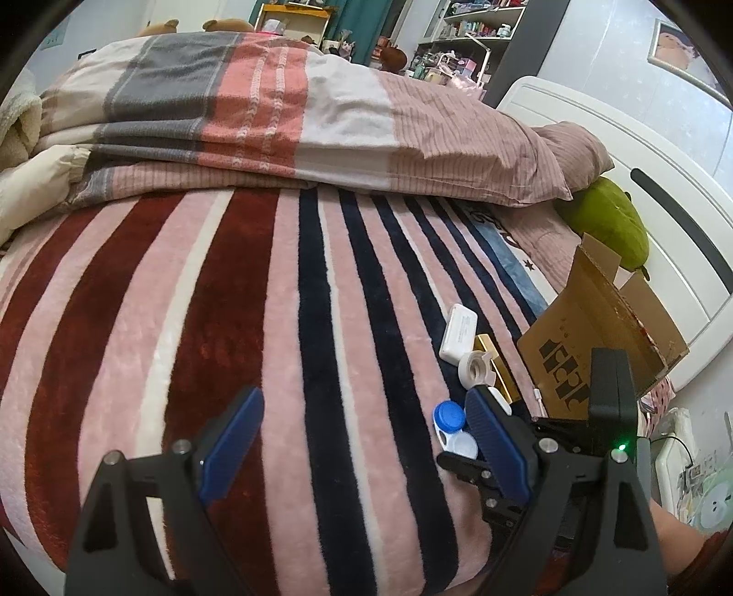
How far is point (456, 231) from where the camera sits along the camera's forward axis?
51.0 centimetres

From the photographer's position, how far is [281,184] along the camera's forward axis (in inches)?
16.13

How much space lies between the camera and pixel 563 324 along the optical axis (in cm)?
26.3

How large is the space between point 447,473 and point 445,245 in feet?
1.19

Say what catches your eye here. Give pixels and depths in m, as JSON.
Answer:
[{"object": "folded quilt", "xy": [275, 115], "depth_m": 0.349}]

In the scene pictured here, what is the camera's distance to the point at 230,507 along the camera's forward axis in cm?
13.2

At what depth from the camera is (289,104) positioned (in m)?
0.35

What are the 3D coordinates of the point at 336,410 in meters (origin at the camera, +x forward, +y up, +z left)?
(0.209, -0.078, 0.023)

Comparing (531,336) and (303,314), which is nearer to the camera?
(303,314)

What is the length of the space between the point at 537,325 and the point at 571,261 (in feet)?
1.00

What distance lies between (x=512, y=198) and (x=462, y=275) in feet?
0.95

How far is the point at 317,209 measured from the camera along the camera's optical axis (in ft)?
1.34

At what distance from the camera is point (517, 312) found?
0.39m

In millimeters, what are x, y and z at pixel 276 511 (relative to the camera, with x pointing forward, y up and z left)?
(142, -131, 58)

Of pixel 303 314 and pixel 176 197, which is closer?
pixel 303 314

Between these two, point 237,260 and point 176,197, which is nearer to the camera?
point 237,260

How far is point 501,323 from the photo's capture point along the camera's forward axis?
1.167ft

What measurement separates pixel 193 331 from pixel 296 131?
335 millimetres
